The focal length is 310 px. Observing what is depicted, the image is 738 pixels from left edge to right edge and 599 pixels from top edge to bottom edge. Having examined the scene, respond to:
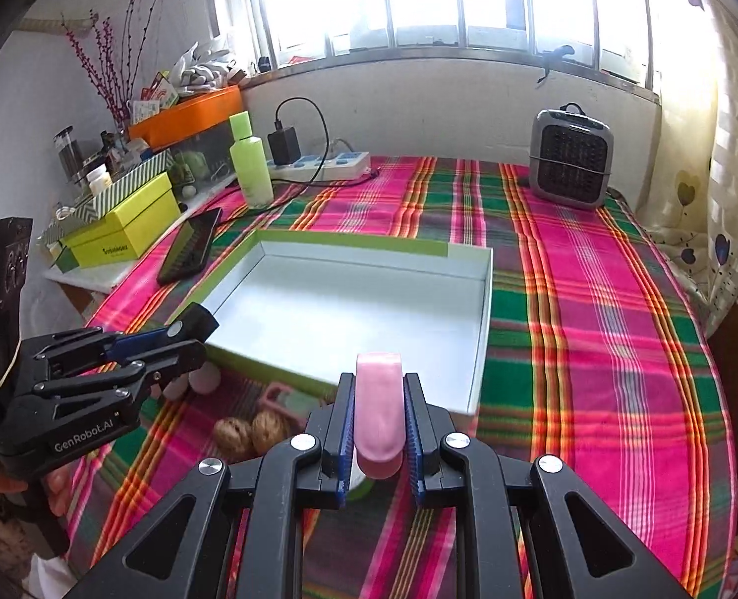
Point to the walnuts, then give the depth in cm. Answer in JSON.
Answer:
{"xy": [252, 432], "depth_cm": 15.9}

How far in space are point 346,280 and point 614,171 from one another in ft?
2.068

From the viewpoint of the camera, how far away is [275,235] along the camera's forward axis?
305mm

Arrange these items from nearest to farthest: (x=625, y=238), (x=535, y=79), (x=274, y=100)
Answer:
(x=625, y=238) < (x=535, y=79) < (x=274, y=100)

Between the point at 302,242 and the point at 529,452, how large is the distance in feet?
0.878

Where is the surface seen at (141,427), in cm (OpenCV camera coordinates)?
(-19.1, 10.5, 18.6)

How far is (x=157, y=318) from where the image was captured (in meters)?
0.284

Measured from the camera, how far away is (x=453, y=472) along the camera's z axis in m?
0.068

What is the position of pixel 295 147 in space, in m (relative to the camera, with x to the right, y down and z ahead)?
(-0.137, -0.280, 0.502)

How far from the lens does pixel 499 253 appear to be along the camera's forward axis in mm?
285

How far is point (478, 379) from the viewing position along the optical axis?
0.511ft

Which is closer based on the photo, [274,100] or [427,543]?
[427,543]

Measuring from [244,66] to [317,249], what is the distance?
58.1 cm

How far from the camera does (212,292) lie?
0.863 feet

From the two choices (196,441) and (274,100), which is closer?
(196,441)

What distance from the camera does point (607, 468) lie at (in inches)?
4.87

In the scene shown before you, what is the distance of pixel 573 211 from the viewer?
342mm

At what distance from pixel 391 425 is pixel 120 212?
0.513 meters
